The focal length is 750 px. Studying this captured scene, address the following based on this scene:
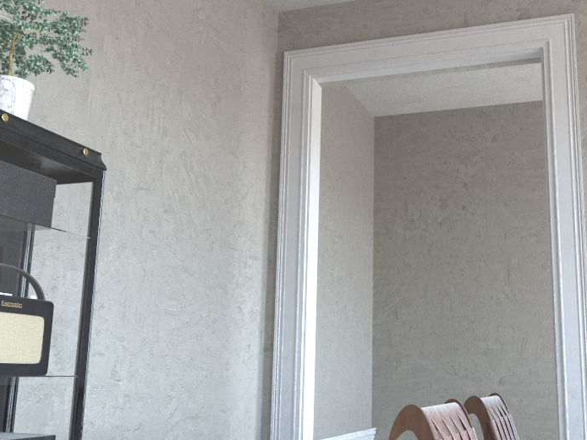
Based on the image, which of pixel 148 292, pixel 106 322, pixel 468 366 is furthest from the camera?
pixel 468 366

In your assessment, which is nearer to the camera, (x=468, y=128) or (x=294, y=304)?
(x=294, y=304)

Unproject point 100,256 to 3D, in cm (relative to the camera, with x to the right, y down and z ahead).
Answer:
(-86, 16, 340)

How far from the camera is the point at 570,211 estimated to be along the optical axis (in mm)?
4278

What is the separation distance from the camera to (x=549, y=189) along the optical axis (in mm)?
4352

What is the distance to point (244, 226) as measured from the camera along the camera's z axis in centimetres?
471

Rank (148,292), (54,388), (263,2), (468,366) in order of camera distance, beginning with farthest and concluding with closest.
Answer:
(468,366) > (263,2) > (148,292) > (54,388)

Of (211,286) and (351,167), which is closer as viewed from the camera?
(211,286)

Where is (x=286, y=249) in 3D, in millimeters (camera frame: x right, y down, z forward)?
(-45, 194, 4949)

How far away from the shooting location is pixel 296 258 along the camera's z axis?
4907 millimetres

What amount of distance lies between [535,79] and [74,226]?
507 cm

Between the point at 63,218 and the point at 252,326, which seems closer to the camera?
the point at 63,218

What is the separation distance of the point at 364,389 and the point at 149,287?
139 inches

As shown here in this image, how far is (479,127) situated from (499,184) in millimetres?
603

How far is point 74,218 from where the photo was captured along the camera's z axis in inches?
90.7

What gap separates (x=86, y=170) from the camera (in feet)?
7.77

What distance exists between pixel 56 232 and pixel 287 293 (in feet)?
9.09

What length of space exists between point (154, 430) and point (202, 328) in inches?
25.9

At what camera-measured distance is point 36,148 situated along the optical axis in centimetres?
217

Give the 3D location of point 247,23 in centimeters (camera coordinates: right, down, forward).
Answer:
(-30, -129, 490)

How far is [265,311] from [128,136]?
5.73ft

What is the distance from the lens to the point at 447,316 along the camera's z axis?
681cm

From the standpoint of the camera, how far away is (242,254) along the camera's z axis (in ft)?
15.3
